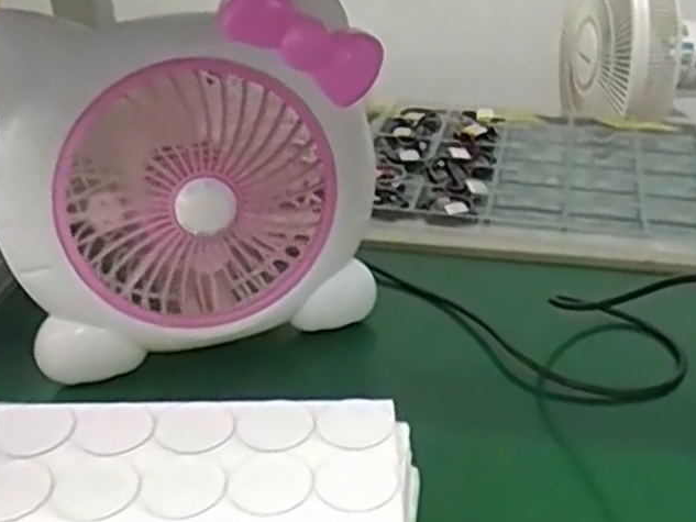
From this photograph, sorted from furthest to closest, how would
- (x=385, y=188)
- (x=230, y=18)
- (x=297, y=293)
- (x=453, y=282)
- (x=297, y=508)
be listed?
(x=385, y=188) > (x=453, y=282) > (x=297, y=293) > (x=230, y=18) > (x=297, y=508)

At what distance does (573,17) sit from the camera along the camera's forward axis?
123.2cm

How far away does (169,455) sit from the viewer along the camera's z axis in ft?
1.577

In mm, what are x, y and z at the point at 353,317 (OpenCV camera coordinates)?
(4, 44, 664)

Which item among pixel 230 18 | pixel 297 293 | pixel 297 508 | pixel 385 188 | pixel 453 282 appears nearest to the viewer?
pixel 297 508

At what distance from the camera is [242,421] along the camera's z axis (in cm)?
49.9

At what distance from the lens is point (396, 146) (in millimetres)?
941

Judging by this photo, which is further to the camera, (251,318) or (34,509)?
(251,318)

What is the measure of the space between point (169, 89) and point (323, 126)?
106 mm

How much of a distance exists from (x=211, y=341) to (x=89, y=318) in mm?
87

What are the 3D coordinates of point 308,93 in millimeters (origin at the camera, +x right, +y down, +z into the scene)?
(-27, -113, 582)

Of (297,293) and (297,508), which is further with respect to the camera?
(297,293)

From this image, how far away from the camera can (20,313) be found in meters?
0.652

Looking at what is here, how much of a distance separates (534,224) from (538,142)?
204 mm

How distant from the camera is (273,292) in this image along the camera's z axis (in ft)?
2.097

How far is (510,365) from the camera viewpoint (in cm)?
66.6

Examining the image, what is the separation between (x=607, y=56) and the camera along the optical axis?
1.177 metres

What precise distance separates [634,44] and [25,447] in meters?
0.900

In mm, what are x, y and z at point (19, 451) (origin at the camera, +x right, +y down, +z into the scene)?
(-186, 108, 485)

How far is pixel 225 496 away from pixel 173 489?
2.9 centimetres

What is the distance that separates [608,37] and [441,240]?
551mm

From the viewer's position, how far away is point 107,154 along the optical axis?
60.6cm
